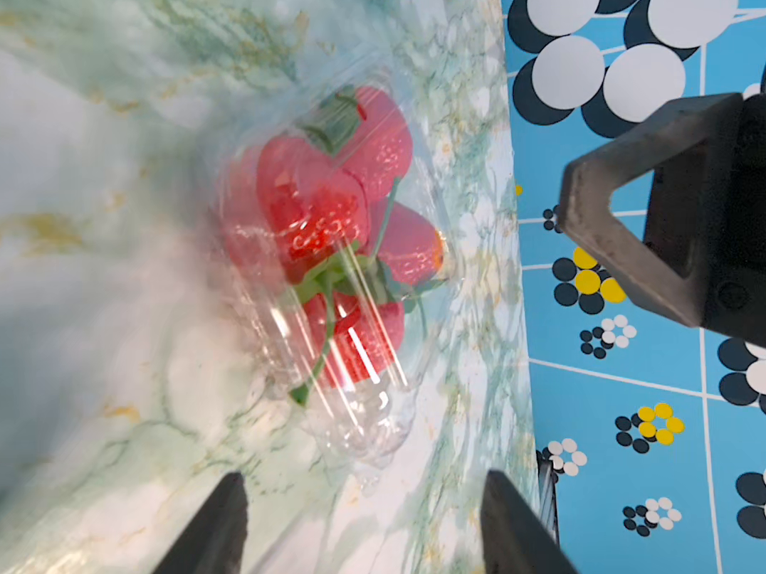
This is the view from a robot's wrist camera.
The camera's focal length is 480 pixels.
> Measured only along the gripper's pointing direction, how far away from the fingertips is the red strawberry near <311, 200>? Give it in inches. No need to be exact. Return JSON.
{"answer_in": 2}
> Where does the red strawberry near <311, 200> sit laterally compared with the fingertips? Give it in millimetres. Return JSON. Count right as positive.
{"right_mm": -12}
